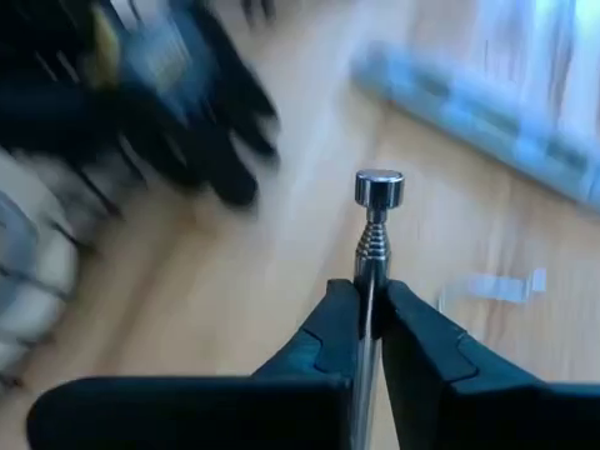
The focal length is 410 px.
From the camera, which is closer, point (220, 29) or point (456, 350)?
point (456, 350)

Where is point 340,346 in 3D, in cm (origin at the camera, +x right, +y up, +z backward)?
(0.7, -2.1, -6.8)

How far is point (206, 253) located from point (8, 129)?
126 millimetres

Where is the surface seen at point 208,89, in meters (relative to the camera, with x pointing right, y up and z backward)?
(-0.053, 0.079, -0.240)

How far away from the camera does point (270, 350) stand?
0.812 feet

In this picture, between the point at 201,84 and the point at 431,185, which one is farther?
the point at 431,185

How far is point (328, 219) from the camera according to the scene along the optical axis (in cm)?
27.8

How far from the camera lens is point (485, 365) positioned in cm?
6.0

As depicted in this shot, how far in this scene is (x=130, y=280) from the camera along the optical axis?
0.270m

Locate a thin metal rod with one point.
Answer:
[375,215]

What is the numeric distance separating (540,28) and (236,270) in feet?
1.051

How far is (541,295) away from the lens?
0.814ft

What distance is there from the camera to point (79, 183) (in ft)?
0.953

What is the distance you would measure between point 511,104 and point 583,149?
0.204ft

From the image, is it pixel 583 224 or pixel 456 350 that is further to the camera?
pixel 583 224

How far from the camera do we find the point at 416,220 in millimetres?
273

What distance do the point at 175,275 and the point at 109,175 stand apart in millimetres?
89

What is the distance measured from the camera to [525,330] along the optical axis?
0.241m
